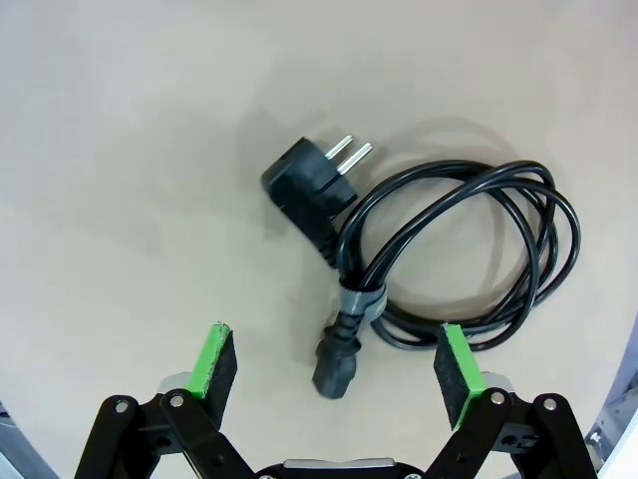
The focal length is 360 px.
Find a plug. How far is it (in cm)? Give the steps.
Location: (309, 189)
Edges: (262, 175), (350, 204)
Apparent size = sqrt((350 - 262)^2 + (204 - 175)^2) = 93 px
Real size ≈ 3.9 cm
Depth = focal length * real size / apparent size = 360 * 3.9 / 93 = 15.1 cm
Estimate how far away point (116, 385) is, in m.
0.217
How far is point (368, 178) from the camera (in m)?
0.177
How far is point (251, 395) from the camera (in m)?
0.221
